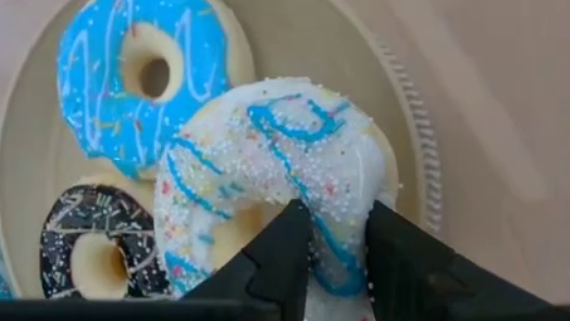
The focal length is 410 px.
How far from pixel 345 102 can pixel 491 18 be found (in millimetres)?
84

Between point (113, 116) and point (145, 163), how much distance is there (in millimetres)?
22

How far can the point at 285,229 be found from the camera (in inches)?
3.50

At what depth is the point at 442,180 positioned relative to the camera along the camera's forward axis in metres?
0.160

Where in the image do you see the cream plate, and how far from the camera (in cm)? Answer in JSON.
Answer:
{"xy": [365, 77], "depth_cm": 14.9}

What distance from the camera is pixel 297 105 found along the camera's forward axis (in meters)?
0.111

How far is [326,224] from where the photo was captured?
10.4 cm

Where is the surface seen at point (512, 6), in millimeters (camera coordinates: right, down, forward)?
(86, -58, 151)

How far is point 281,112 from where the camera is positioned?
111mm

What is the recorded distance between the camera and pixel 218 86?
0.501ft

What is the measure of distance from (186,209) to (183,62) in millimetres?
62

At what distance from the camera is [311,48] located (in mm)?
162

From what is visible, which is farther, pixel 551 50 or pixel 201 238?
pixel 551 50

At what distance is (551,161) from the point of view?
0.148 meters

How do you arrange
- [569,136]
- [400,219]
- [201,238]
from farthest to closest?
1. [569,136]
2. [201,238]
3. [400,219]

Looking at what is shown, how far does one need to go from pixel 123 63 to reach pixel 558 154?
17.0 cm

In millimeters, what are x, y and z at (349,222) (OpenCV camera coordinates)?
(16, 16, 103)
